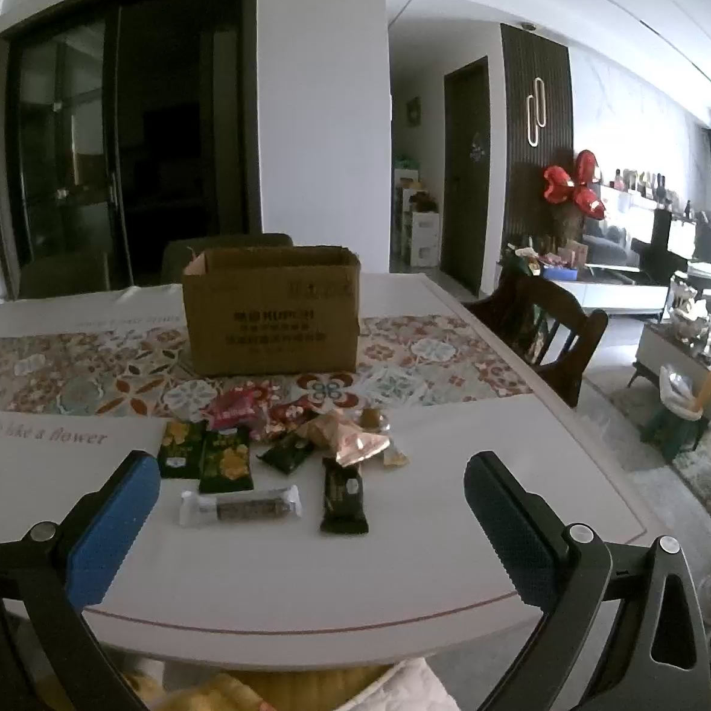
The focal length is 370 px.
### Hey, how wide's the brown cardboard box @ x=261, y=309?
226 mm

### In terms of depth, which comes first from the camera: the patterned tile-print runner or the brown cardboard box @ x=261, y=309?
The brown cardboard box

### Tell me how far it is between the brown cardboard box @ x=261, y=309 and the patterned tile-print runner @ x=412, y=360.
242 mm

